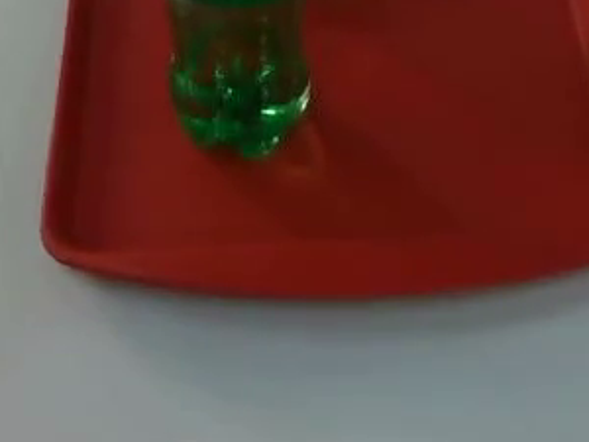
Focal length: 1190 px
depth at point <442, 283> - 466 millimeters
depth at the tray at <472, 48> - 566 millimeters
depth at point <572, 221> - 502 millimeters
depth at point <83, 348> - 474 millimeters
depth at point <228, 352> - 472 millimeters
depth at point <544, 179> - 516 millimeters
